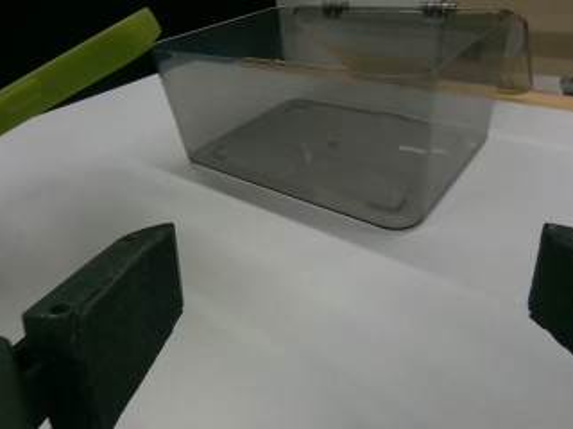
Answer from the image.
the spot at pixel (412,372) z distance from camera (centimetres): 16.4
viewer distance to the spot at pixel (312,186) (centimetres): 26.5
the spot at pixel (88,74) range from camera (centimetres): 16.8
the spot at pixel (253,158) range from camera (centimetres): 29.1
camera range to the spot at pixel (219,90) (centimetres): 27.2
